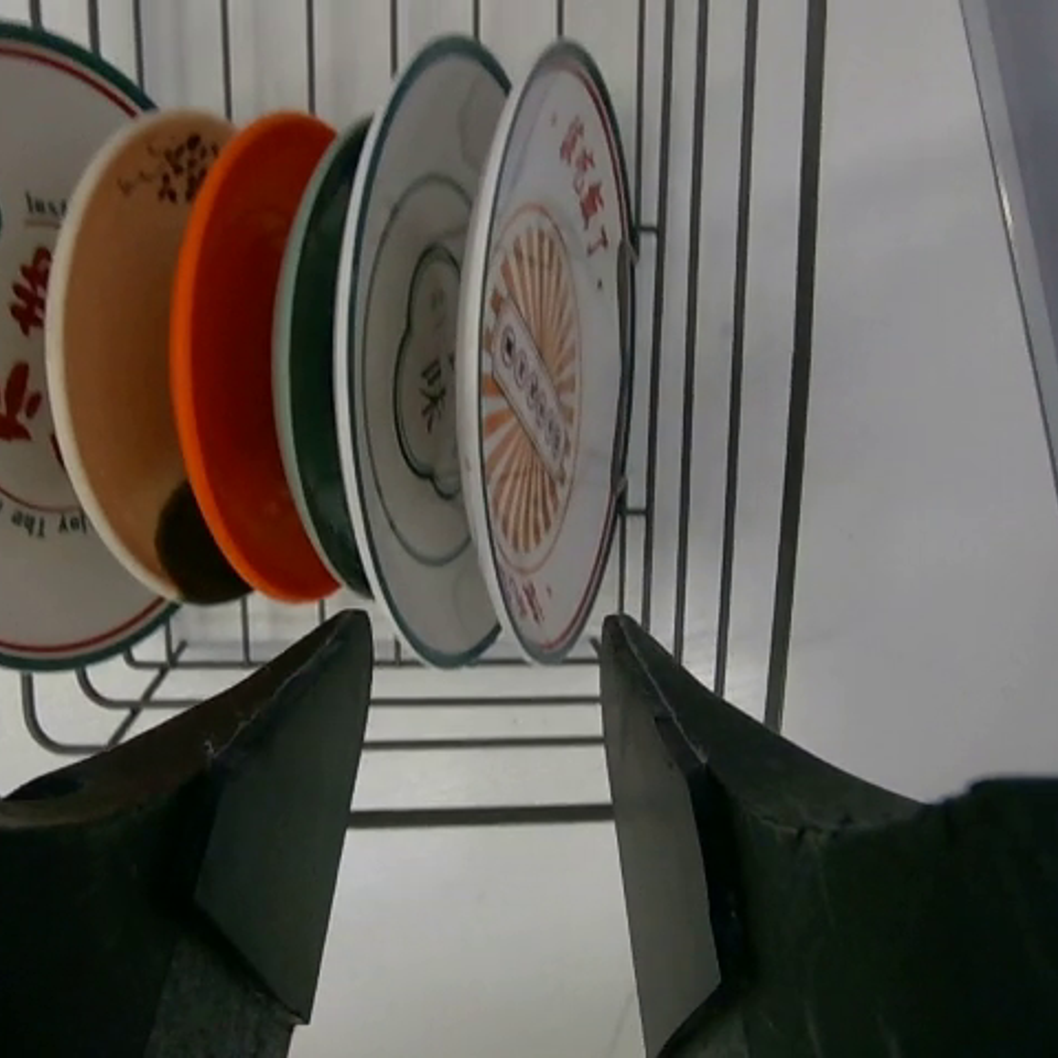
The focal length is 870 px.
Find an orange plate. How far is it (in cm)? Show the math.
Location: (243, 210)
Edges: (251, 124), (254, 587)
Size in the image = sqrt((254 - 251)^2 + (587 - 124)^2) = 463 px
Physical size: about 12.3 cm
Depth = focal length * physical size / size in the image = 870 * 12.3 / 463 = 23.1 cm
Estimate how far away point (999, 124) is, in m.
0.355
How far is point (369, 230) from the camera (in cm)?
18.7
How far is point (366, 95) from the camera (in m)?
0.328
